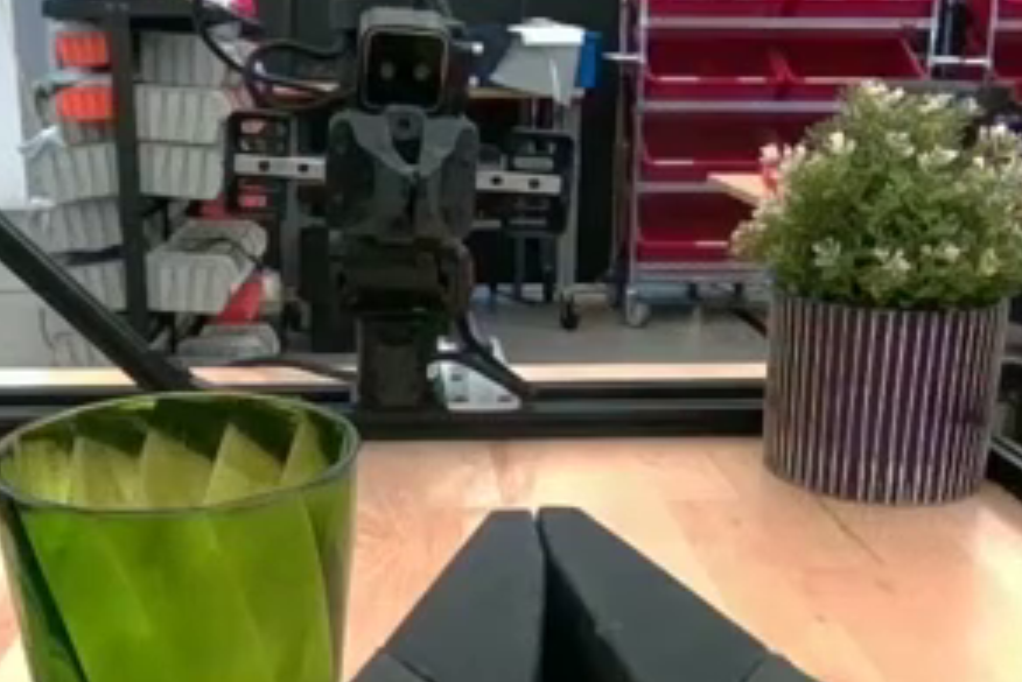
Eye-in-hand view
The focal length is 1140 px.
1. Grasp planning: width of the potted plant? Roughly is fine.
Something like 16 cm.
